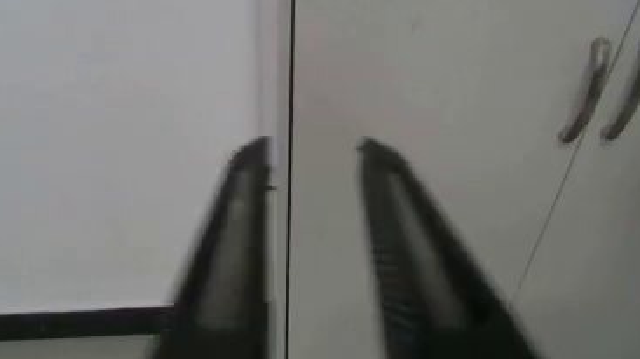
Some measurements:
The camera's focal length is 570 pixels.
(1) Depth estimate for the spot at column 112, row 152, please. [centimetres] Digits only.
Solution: 82.6
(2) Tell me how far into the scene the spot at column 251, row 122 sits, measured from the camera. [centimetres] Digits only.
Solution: 80.3
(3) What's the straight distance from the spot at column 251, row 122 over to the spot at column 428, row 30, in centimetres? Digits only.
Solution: 39.7
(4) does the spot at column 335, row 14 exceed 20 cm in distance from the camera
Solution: Yes
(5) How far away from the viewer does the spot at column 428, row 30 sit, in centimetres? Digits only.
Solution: 45.2
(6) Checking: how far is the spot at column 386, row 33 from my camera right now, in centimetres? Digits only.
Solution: 44.5
